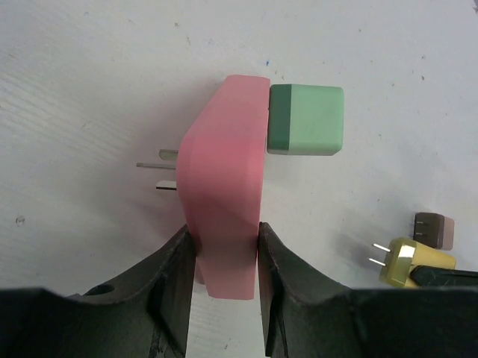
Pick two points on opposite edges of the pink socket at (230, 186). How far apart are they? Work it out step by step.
Real size ≈ 3.0 cm
Edges: (176, 181), (261, 189)
Apparent size = √((261 - 176)² + (189 - 181)²) = 85 px
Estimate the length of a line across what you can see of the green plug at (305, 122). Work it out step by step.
Real size ≈ 4.3 cm
Edges: (304, 154), (308, 85)
Apparent size = √((308 - 304)² + (154 - 85)²) = 69 px
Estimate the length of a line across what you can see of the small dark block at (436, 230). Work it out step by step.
Real size ≈ 4.6 cm
Edges: (414, 228), (453, 232)
Apparent size = √((453 - 414)² + (232 - 228)²) = 39 px
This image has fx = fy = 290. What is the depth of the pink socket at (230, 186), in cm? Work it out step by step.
Distance = focal length · real size / apparent size = 290 · 3.0 / 85 = 10.2 cm
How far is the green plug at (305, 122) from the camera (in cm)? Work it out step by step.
Distance = focal length · real size / apparent size = 290 · 4.3 / 69 = 18.1 cm
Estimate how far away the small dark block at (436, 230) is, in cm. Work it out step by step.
Distance = focal length · real size / apparent size = 290 · 4.6 / 39 = 34.2 cm
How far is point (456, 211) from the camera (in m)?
0.41
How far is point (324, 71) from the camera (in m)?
0.27
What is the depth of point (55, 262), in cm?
15.9
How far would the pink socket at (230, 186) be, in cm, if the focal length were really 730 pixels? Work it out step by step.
Distance = focal length · real size / apparent size = 730 · 3.0 / 85 = 25.8 cm
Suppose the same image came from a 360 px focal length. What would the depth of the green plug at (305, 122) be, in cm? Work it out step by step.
Distance = focal length · real size / apparent size = 360 · 4.3 / 69 = 22.4 cm
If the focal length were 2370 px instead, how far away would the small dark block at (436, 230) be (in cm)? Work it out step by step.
Distance = focal length · real size / apparent size = 2370 · 4.6 / 39 = 279.5 cm
